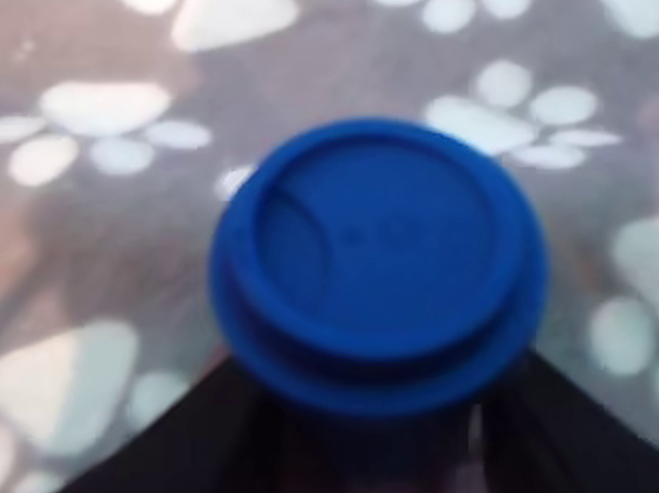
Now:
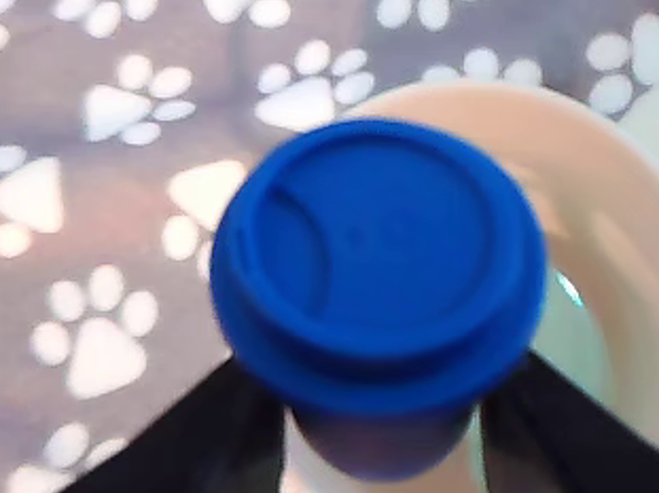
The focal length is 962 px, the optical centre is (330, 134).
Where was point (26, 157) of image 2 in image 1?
hidden
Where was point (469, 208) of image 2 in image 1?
moved
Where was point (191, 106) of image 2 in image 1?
[615, 140]
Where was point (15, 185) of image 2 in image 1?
hidden
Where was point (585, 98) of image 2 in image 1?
out of view
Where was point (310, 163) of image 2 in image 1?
moved
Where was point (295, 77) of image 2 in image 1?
out of view
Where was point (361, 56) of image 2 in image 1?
out of view
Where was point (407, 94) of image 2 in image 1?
out of view
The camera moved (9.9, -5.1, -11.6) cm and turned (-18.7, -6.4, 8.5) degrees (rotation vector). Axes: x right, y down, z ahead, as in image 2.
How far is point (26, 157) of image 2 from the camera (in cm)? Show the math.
Match in image 1: hidden, so can't triangulate
Depth by eye ~ 26.4 cm
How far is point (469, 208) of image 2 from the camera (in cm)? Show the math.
Match in image 1: it moved, so can't triangulate
Depth by eye ~ 9.3 cm
